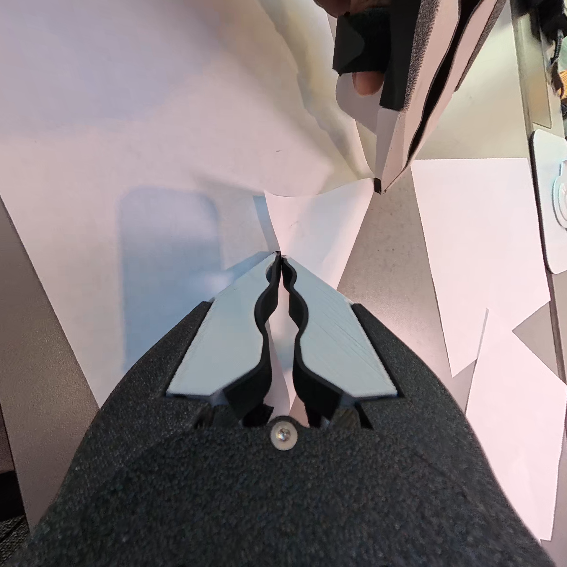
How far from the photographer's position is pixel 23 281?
3.89 inches

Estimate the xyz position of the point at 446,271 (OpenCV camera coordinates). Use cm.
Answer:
(16.6, -1.2, 24.3)

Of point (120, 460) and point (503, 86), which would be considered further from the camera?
point (503, 86)

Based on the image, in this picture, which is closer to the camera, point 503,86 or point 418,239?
point 418,239

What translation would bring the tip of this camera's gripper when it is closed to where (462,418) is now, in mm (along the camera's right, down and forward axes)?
(44, 48, -94)

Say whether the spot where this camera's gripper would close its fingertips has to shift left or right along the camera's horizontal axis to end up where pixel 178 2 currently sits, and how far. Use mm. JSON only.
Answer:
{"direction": "left", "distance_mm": 58}

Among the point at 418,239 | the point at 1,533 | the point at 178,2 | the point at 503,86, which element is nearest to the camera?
the point at 1,533

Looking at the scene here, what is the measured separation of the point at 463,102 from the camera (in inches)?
10.71

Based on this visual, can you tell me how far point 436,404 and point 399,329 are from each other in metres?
0.157

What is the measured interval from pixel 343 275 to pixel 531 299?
0.343 meters

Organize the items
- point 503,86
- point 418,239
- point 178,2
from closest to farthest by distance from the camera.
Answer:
point 178,2
point 418,239
point 503,86

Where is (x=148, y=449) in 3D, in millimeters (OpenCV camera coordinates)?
(-28, 34, 49)

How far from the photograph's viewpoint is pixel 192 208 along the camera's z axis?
0.131m

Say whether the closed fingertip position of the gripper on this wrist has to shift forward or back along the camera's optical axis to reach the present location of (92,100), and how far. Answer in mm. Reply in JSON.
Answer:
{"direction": "back", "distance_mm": 40}

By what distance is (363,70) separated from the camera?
12.7 cm

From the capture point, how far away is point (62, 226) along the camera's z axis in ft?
0.345

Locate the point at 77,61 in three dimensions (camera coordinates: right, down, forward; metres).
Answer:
(-0.095, -0.103, 0.110)

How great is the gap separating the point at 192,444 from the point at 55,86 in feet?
0.517

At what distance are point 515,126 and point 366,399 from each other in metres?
0.483

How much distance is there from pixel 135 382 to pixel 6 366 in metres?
0.075

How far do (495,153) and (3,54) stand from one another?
44.5cm

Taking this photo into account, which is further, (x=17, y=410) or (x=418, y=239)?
(x=418, y=239)

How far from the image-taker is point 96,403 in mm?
108

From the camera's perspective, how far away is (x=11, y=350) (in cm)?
9.6

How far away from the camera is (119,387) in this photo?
6.6 cm

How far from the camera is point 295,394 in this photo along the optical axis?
0.511 feet

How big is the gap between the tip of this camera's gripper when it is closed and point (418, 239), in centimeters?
14.9
